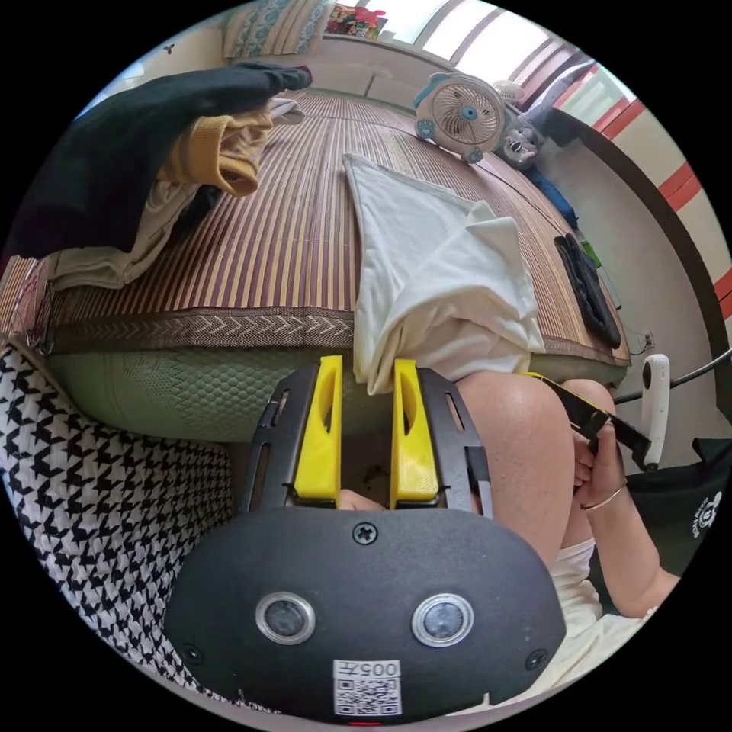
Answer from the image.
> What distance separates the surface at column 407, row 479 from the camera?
about 2.6 inches
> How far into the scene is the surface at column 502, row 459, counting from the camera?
about 4.5 inches
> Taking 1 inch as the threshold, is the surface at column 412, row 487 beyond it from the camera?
yes
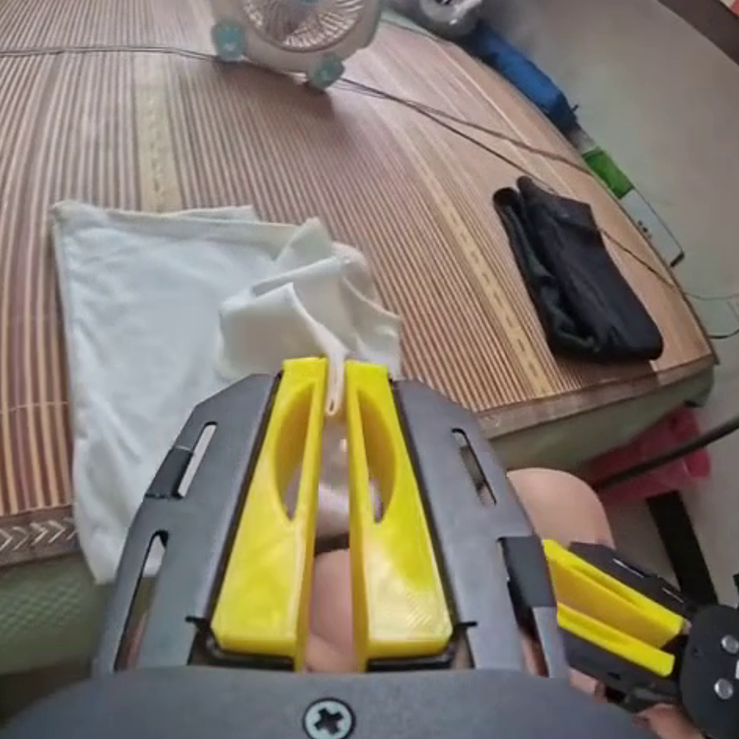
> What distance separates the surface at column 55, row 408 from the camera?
about 11.0 inches
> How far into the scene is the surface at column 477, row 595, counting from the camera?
about 2.7 inches
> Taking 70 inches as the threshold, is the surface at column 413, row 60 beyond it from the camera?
no
